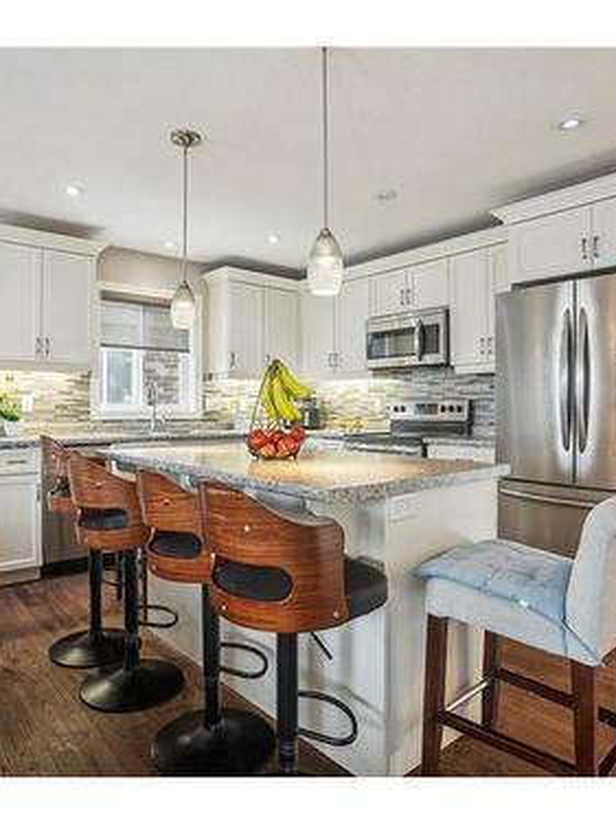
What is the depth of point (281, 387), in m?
2.375
